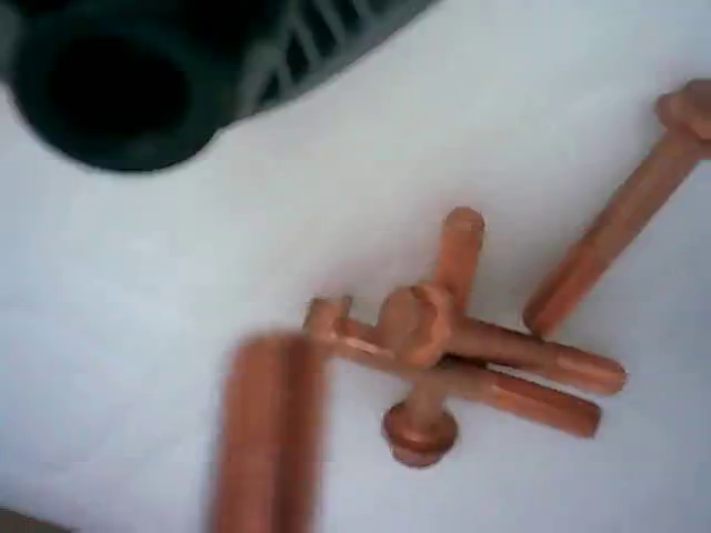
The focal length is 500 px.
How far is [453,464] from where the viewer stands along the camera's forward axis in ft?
0.617

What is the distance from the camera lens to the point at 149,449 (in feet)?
0.639

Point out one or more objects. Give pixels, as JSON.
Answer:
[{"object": "black sleeve", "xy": [111, 79]}]

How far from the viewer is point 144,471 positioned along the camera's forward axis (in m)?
0.191

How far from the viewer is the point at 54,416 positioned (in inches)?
7.30

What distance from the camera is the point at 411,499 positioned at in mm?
184

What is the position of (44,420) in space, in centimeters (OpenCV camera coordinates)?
(-11.9, 5.7, 18.5)

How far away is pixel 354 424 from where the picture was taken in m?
0.191

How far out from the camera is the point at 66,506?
7.23 inches

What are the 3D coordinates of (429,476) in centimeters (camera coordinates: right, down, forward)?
(2.3, 7.8, 18.7)

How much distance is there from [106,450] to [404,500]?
11.4 centimetres

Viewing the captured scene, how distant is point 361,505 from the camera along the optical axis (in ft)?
0.605
